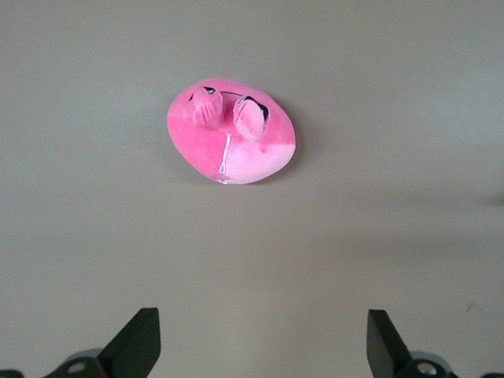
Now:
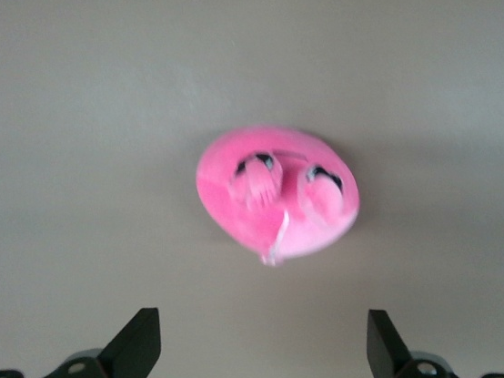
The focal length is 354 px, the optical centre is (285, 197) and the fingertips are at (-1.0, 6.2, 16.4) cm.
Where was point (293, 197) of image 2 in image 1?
[231, 120]
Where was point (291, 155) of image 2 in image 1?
[234, 93]
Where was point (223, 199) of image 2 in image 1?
[184, 131]
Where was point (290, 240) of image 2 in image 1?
[233, 158]
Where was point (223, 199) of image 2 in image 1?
[184, 130]
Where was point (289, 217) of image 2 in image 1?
[230, 138]
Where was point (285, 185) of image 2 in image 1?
[226, 113]
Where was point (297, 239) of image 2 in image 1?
[238, 157]
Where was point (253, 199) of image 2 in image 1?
[197, 112]
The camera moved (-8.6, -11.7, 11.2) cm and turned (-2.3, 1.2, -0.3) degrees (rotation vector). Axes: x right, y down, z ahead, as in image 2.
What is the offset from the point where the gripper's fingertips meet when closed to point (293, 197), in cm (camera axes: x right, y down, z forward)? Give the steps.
In image 1: (231, 120)
Lens distortion: small
Without the rotation = (231, 120) rotated by (2.3, -1.2, 0.3) degrees = (223, 104)
Shift in y = 104 - 197 = -93 px
Pixels from centre = 104 - 197 = -93 px
Depth = (focal length · move down - pixels from centre · move ahead) / shift = (354 · (-11.7) - (-93) · 11.2) / (-93) = (-4141.8 - (-1041.6)) / (-93) = -3100.2 / (-93) = 33.3 cm
Right of the camera = (x - centre x) · depth / focal length = (293 - 285) · 33.3 / 354 = 0.8 cm
Down from the camera = (y - centre y) · depth / focal length = (197 - 197) · 33.3 / 354 = 0.0 cm
Offset = (right, down, depth) - fingertips = (0.8, 0.0, 33.3) - (-1.0, 6.2, 16.4) = (1.8, -6.2, 16.9) cm
If I closed now, would that point be between the fingertips? no
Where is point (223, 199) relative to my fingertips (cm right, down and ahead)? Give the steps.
In image 1: (184, 131)
Lens distortion: small
Without the rotation = (184, 131) rotated by (2.3, -1.2, 0.3) degrees = (175, 115)
Shift in y = 115 - 199 = -84 px
Pixels from centre = 115 - 197 = -82 px
Depth = (focal length · move down - pixels from centre · move ahead) / shift = (354 · (-11.7) - (-82) · 11.2) / (-84) = (-4141.8 - (-918.4)) / (-84) = -3223.4 / (-84) = 38.4 cm
Right of the camera = (x - centre x) · depth / focal length = (223 - 285) · 38.4 / 354 = -6.7 cm
Down from the camera = (y - centre y) · depth / focal length = (199 - 197) · 38.4 / 354 = 0.2 cm
Offset = (right, down, depth) - fingertips = (-6.7, 0.2, 38.4) - (-1.0, 6.2, 16.4) = (-5.7, -6.0, 22.0) cm
If I closed now, would that point be between the fingertips? no
